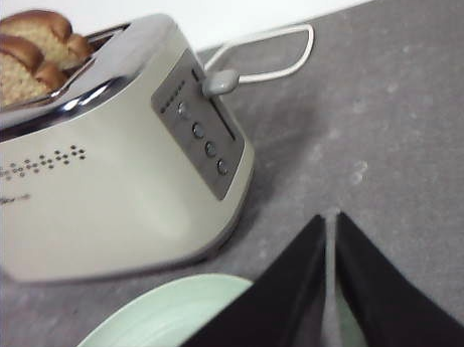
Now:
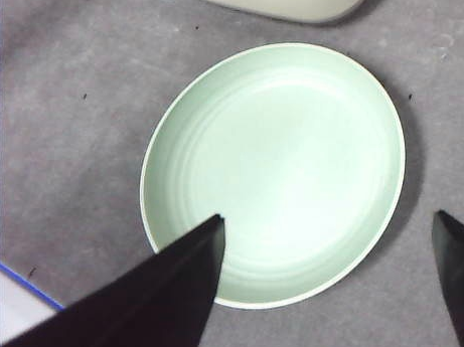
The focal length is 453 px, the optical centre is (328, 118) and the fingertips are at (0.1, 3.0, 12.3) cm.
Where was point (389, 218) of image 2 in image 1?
out of view
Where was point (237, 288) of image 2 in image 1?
out of view
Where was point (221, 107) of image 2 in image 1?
out of view
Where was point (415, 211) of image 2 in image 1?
out of view
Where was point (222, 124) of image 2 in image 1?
out of view
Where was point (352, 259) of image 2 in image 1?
out of view
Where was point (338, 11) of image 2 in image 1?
[211, 237]
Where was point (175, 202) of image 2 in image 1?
out of view
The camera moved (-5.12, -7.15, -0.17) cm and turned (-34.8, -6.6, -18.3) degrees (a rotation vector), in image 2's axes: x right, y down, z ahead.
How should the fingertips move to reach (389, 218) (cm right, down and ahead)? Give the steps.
Match in image 1: out of view, so can't triangulate
Estimated depth ≈ 28.9 cm
Right of the camera = (x − centre x) × depth / focal length = (389 − 328) × 28.9 / 453 = 3.9 cm
Down from the camera = (y − centre y) × depth / focal length = (218 − 118) × 28.9 / 453 = 6.4 cm
Offset = (right, down, depth) − fingertips = (3.9, 6.4, 28.9) − (0.1, 3.0, 12.3) = (3.8, 3.4, 16.6) cm
Between the fingers? no
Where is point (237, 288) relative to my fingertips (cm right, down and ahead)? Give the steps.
Match in image 1: out of view, so can't triangulate
Estimated depth ≈ 30.3 cm
Right of the camera = (x − centre x) × depth / focal length = (237 − 328) × 30.3 / 453 = -6.1 cm
Down from the camera = (y − centre y) × depth / focal length = (288 − 118) × 30.3 / 453 = 11.4 cm
Offset = (right, down, depth) − fingertips = (-6.1, 11.4, 30.3) − (0.1, 3.0, 12.3) = (-6.2, 8.4, 18.0) cm
Between the fingers? no
